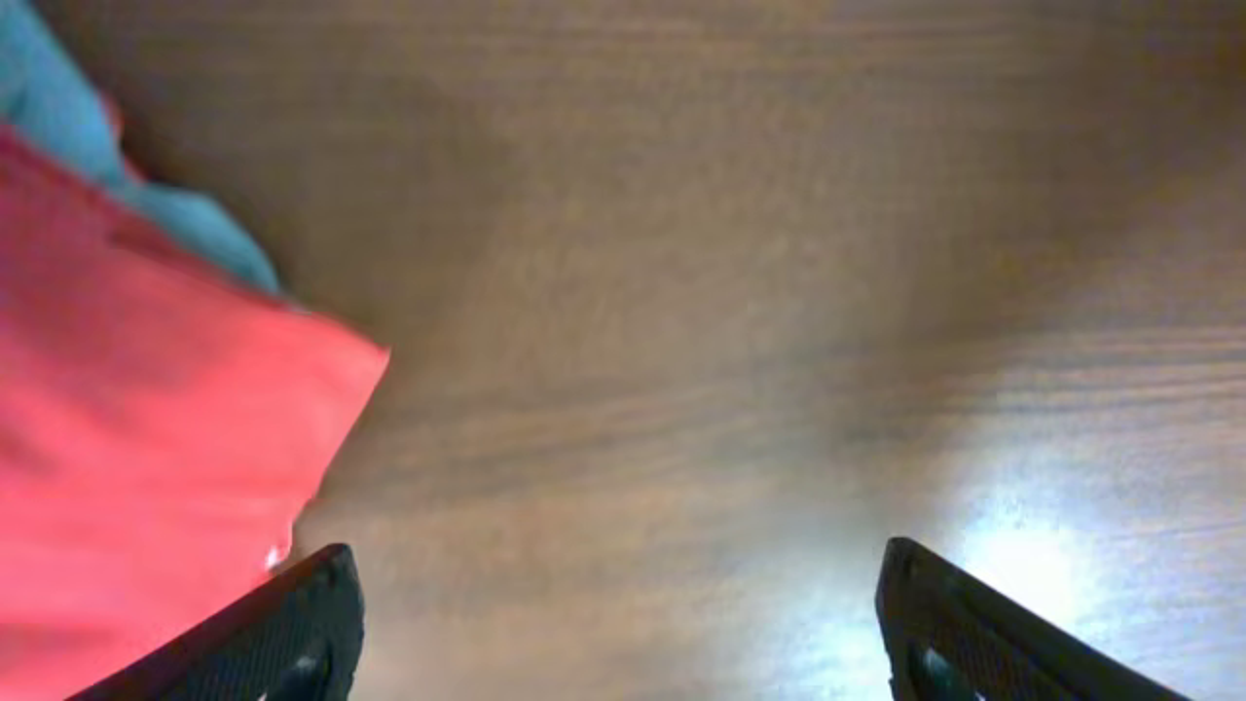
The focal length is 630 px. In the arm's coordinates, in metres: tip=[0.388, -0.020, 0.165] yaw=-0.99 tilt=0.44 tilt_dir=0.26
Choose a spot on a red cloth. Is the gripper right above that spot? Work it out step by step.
Red cloth: pixel (183, 388)
Where the gripper would land: (561, 414)
Offset right in the picture ~ -0.100 m
Offset up in the picture ~ 0.020 m
Picture right, in the arm's axes = (cos(yaw), sin(yaw)) = (cos(-0.99), sin(-0.99)) = (0.549, -0.836)
Picture up, in the arm's axes = (-sin(yaw), cos(yaw)) = (0.836, 0.549)
Move = offset right * picture right + offset up * picture up = -0.100 * (0.549, -0.836) + 0.020 * (0.836, 0.549) = (-0.038, 0.095) m
Target = tip + move = (0.388, -0.020) + (-0.038, 0.095) = (0.350, 0.075) m
Distance to move = sqrt((-0.038)**2 + 0.095**2) = 0.102 m
Lined up (within 0.02 m)? 0.102 >= 0.02, so no
